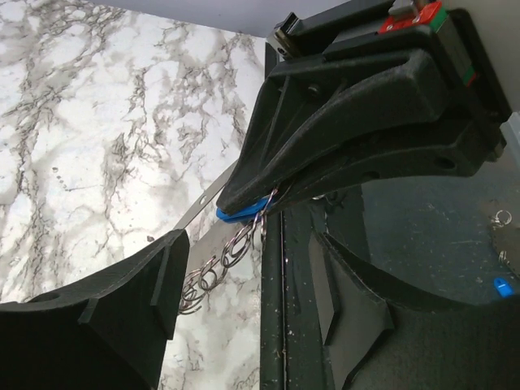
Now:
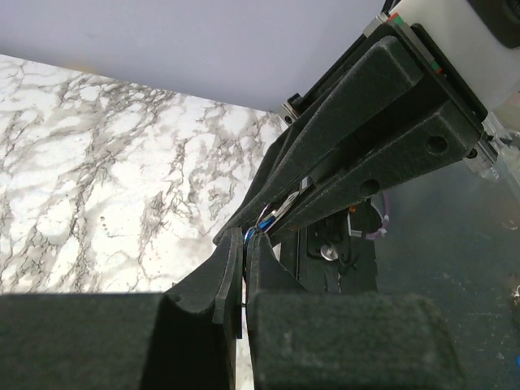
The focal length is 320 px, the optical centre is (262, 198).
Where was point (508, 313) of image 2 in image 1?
[487, 239]
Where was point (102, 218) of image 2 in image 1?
[55, 169]
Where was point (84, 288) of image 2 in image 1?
[47, 251]
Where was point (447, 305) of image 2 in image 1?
[432, 237]
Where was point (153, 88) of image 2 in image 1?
[96, 5]
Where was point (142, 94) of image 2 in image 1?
[83, 12]
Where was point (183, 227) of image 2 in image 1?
[152, 174]
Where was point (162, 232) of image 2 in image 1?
[129, 181]
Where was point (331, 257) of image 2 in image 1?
[317, 197]
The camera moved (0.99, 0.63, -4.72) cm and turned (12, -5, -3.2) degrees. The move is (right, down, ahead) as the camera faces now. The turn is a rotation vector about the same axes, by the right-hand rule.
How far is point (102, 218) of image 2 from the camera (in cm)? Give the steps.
In image 1: (55, 169)
Lens distortion: small
With the camera's turn undone = (55, 169) rotated by (-12, 5, 3.2) degrees = (93, 226)
Disparity in x = 93 - 102 = -9 px, too small to triangulate
Estimated depth ≈ 47.5 cm
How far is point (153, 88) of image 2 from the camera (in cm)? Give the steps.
In image 1: (96, 5)
Lens distortion: small
With the camera's turn undone = (96, 5) rotated by (-12, 5, 3.2) degrees = (151, 85)
Disparity in y = 85 - 88 = -3 px, too small to triangulate
Estimated depth ≈ 71.6 cm
